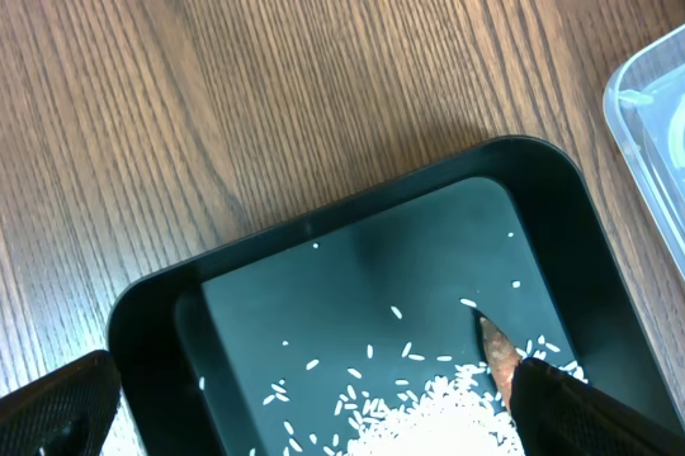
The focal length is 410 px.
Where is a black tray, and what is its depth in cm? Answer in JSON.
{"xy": [516, 169], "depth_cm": 16.8}
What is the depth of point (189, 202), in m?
0.198
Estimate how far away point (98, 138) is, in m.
0.201
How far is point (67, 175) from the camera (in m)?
0.202
